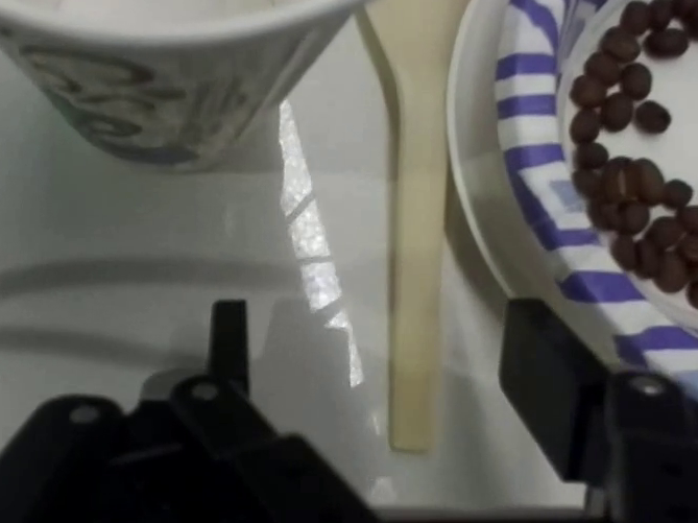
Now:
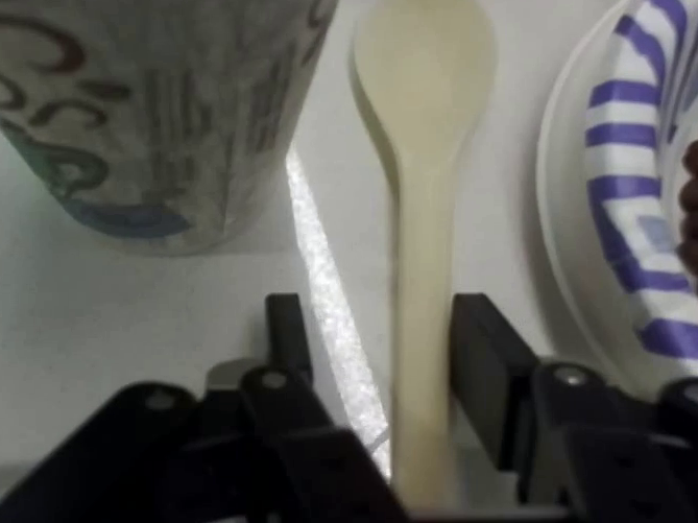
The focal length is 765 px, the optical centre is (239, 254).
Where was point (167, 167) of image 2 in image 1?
[195, 129]
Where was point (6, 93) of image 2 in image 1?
[62, 82]
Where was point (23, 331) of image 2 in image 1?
[36, 240]
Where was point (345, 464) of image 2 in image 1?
on the gripper
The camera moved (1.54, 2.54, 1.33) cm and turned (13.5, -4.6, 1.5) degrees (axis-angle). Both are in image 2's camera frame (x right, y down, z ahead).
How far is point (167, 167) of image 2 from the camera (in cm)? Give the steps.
In image 1: (195, 129)
Lens distortion: small
With the camera's turn undone = (195, 129) rotated by (-13.5, 4.6, -1.5) degrees = (256, 311)
Shift in y = 311 - 167 = 144 px
Pixels from centre = 311 - 254 = 57 px
Depth = (focal length · move down - pixels from centre · move ahead) / shift = (765 · 2.54 - 57 · 1.33) / 144 = (1943.1 - 75.81) / 144 = 1867.29 / 144 = 13.0 cm
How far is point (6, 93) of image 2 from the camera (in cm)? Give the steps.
In image 1: (62, 82)
Lens distortion: small
With the camera's turn undone = (62, 82) rotated by (-13.5, 4.6, -1.5) degrees = (127, 270)
Shift in y = 270 - 93 = 177 px
Pixels from centre = 270 - 254 = 16 px
Depth = (focal length · move down - pixels from centre · move ahead) / shift = (765 · 2.54 - 16 · 1.33) / 177 = (1943.1 - 21.28) / 177 = 1921.82 / 177 = 10.9 cm
